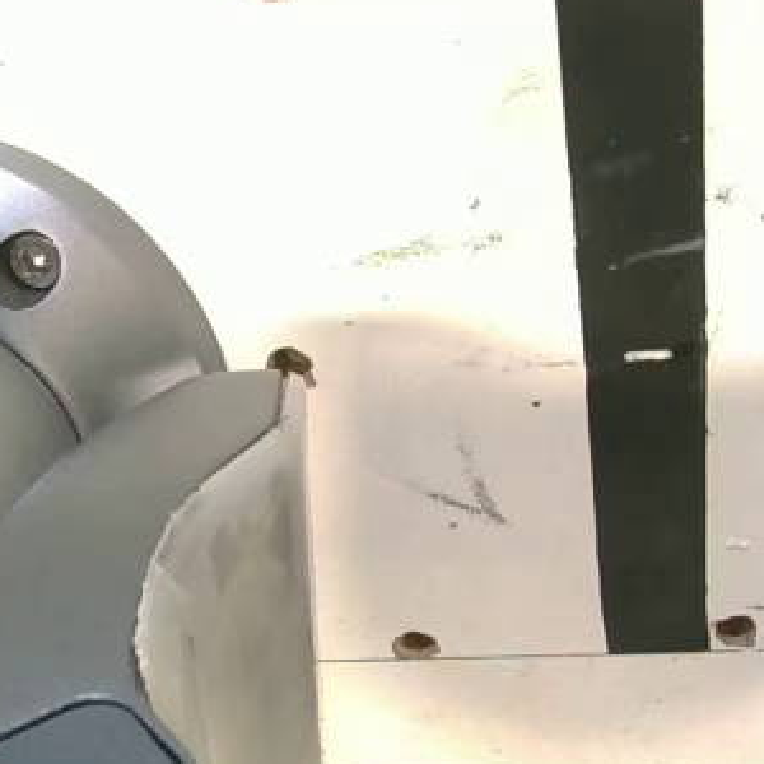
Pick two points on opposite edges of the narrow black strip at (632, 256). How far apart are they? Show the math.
Real size ≈ 2.0 cm
Edge pixels: (576, 257), (703, 255)
Size in the image = sqrt((703 - 576)^2 + (257 - 255)^2) = 127 px
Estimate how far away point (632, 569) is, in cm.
19.8
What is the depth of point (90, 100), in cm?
16.5
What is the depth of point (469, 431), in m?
0.187
